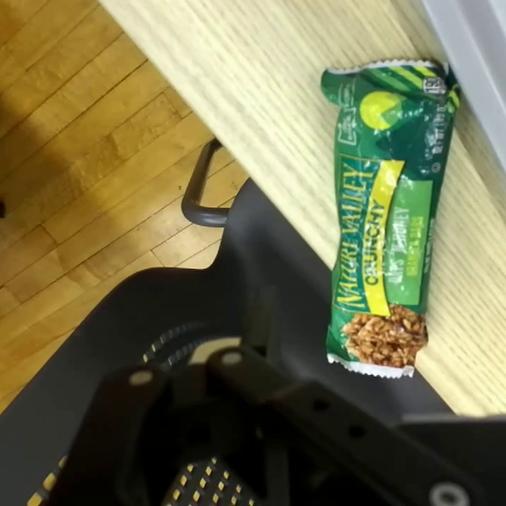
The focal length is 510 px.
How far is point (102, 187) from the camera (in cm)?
105.8
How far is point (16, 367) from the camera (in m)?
1.32
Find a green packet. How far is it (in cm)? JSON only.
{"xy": [396, 97], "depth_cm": 17.8}
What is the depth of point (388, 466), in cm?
7.5
